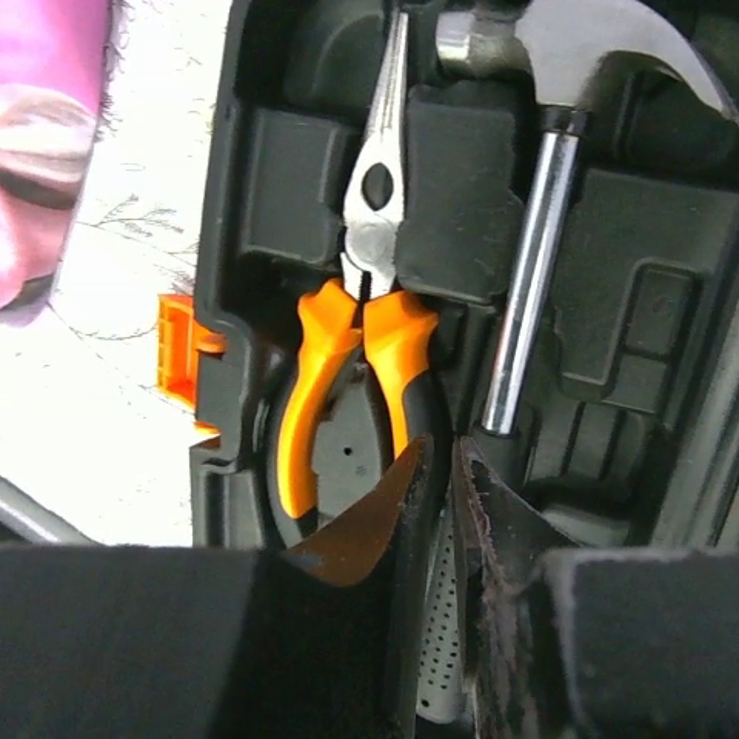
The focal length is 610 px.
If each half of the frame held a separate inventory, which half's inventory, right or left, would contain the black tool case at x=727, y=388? Right
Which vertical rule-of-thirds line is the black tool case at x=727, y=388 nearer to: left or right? Right
